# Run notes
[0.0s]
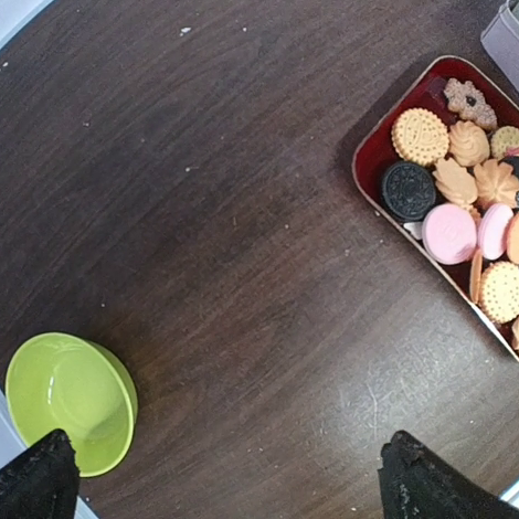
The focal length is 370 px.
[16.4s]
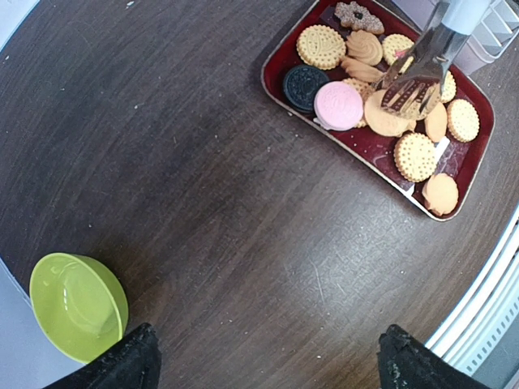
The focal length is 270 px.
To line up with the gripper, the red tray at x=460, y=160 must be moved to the left in this image.
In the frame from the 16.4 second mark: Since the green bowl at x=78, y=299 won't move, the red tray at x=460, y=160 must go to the left in the image to meet it.
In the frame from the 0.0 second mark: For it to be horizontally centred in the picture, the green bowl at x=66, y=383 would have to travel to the right.
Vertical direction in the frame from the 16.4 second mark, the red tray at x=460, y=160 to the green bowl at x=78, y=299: down.
